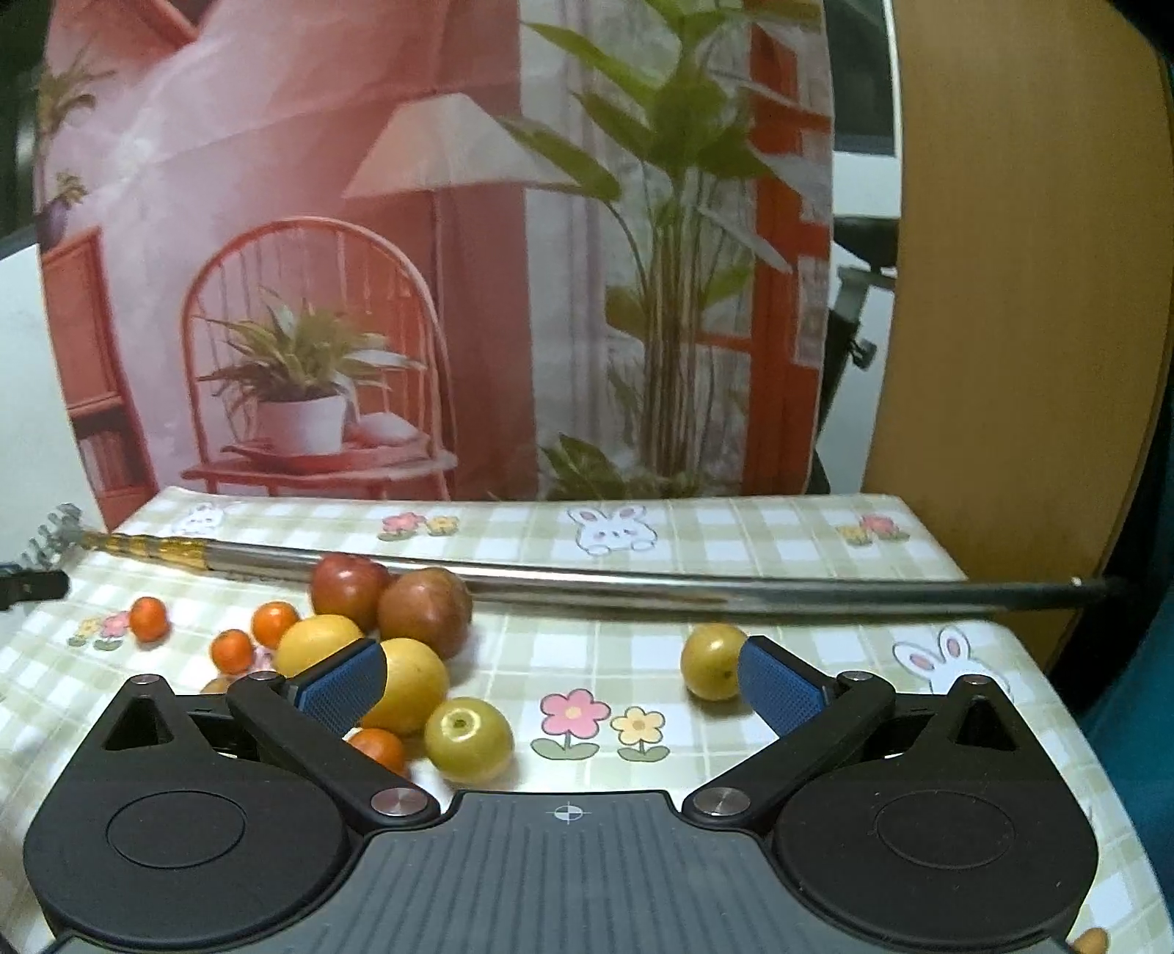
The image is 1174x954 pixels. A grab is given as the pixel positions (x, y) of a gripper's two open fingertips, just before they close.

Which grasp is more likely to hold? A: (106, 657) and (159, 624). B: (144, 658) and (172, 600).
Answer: B

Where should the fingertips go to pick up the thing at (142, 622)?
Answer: [[125, 644], [180, 611]]

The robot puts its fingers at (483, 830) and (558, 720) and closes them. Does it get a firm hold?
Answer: No

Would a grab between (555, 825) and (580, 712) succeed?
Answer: No

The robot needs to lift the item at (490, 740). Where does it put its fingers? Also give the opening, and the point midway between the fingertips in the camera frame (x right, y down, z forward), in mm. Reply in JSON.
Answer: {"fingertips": [[413, 771], [533, 744]], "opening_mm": 67, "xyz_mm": [-48, 132, 273]}

